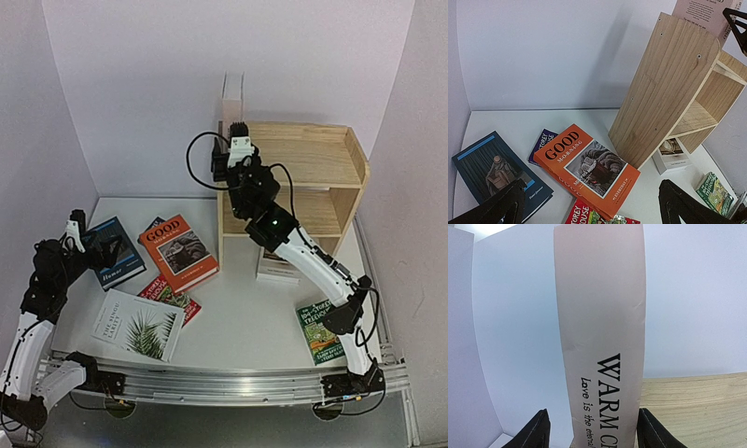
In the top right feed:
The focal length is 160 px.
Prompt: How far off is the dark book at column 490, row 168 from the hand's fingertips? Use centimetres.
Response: I'd put it at 39.5 centimetres.

